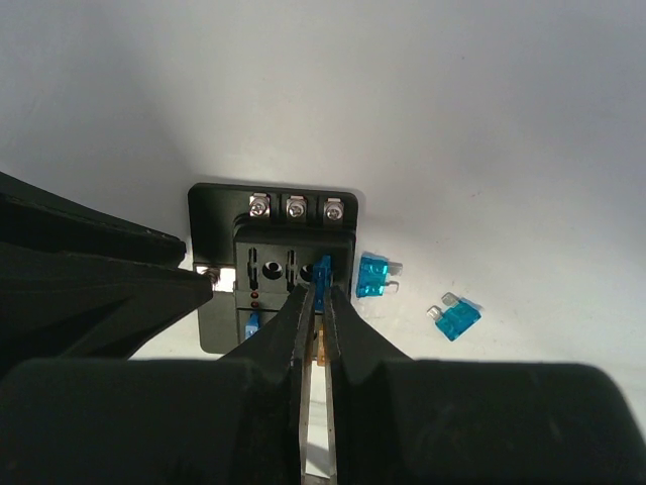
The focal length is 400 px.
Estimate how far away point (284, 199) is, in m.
0.157
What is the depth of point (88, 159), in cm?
15.9
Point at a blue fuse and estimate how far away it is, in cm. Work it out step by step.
Position in the image: (456, 320)
Endpoints: (439, 327), (466, 303)
Size in pixels = sqrt((466 - 439)^2 + (327 - 303)^2) = 36 px
Physical size ≈ 1.6 cm
Distance = focal length * physical size / size in pixels = 400 * 1.6 / 36 = 17.8 cm
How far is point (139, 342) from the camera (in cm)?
14.5
